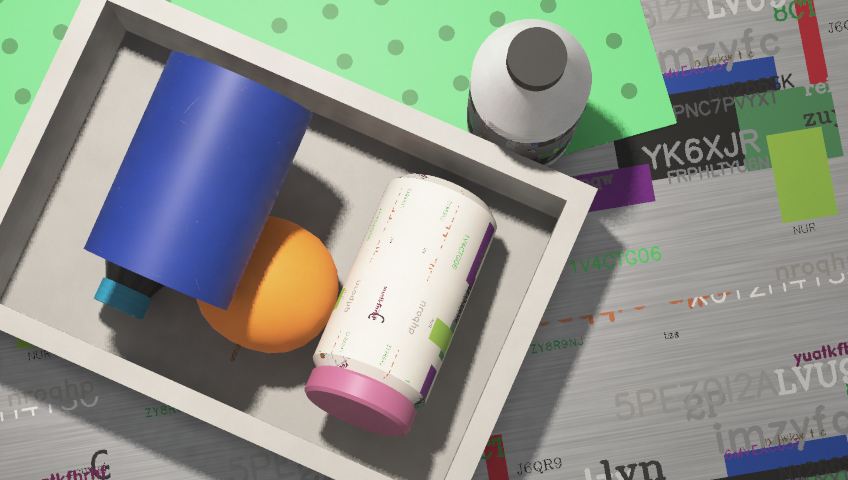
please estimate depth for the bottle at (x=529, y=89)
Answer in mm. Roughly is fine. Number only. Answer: 974
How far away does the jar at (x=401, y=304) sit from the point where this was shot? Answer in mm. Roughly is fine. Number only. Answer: 1037
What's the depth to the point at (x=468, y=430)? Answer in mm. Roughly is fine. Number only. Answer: 1035
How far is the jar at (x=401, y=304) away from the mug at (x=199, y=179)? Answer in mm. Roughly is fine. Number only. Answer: 136
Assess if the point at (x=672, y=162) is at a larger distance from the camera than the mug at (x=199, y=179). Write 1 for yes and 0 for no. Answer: 1
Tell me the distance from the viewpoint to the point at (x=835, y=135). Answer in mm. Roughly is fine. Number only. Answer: 1134
